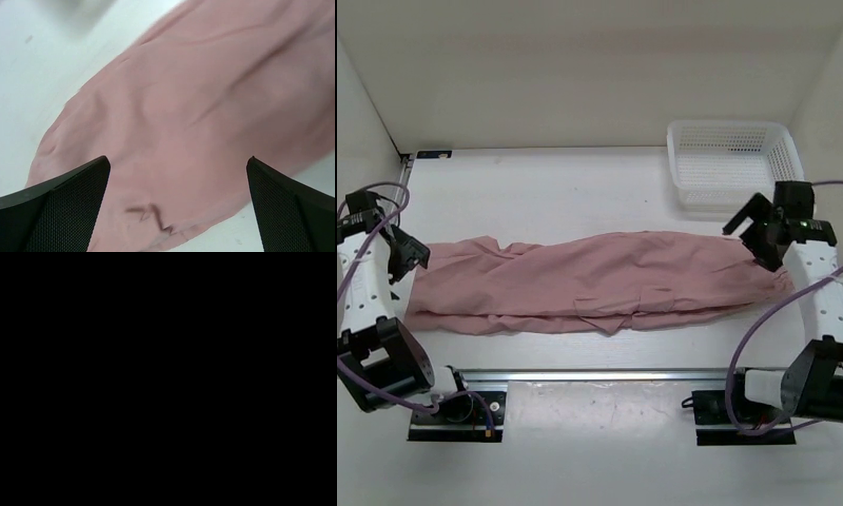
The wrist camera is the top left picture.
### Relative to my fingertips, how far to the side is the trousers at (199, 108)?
right by 19mm

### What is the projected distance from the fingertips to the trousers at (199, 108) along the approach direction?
101mm

